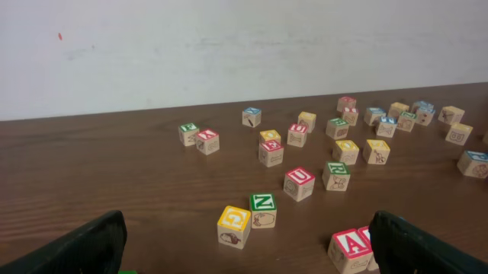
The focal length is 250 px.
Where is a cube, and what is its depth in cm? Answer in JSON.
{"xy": [232, 224], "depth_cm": 26.6}
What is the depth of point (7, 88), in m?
0.507
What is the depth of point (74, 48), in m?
0.499
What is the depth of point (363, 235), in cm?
25.4
